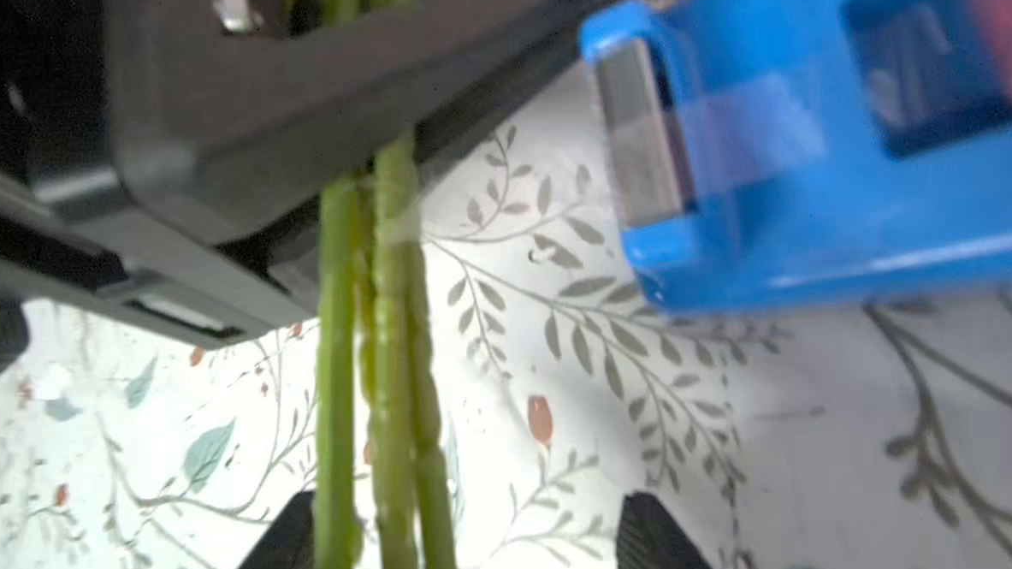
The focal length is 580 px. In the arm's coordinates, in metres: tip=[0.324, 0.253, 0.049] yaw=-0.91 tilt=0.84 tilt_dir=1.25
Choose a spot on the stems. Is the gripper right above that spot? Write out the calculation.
Stems: at (395, 376)
Where the gripper would land: (476, 529)
Gap right in the picture ≈ -0.002 m
Gap up in the picture ≈ 0.024 m
Picture right, in the arm's axes = (cos(yaw), sin(yaw)) = (cos(-0.91), sin(-0.91)) = (0.614, -0.790)
Picture up, in the arm's axes = (-sin(yaw), cos(yaw)) = (0.790, 0.614)
Move = gap right × picture right + gap up × picture up = -0.002 × (0.614, -0.790) + 0.024 × (0.790, 0.614) = (0.018, 0.016) m
New position = tip + move = (0.324, 0.253) + (0.018, 0.016) = (0.342, 0.269) m
Distance to move = √(0.018² + 0.016²) = 0.024 m
Lined up (within 0.02 m)? 0.024 ≥ 0.02, so no
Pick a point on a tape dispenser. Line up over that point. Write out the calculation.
Tape dispenser: at (903, 216)
Where the gripper would land: (476, 529)
Gap right in the picture ≈ 0.062 m
Gap up in the picture ≈ 0.044 m
Picture right, in the arm's axes = (cos(yaw), sin(yaw)) = (cos(-0.91), sin(-0.91)) = (0.614, -0.790)
Picture up, in the arm's axes = (-sin(yaw), cos(yaw)) = (0.790, 0.614)
Move = gap right × picture right + gap up × picture up = 0.062 × (0.614, -0.790) + 0.044 × (0.790, 0.614) = (0.073, -0.022) m
New position = tip + move = (0.324, 0.253) + (0.073, -0.022) = (0.397, 0.231) m
Distance to move = √(0.073² + (-0.022)²) = 0.076 m
Lined up to begin with (within 0.02 m)? 0.076 ≥ 0.02, so no
